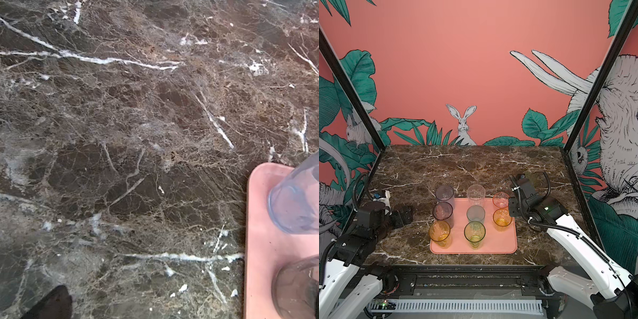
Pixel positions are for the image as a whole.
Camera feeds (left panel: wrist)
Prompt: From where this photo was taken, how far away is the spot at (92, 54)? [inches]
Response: about 13.2 in

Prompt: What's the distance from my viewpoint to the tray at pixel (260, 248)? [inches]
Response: about 10.7 in

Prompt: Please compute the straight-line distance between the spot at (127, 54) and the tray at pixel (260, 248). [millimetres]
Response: about 283 mm

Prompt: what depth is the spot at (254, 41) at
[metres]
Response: about 0.392 m

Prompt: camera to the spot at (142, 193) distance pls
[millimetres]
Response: about 279 mm

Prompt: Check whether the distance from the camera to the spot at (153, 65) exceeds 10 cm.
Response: yes

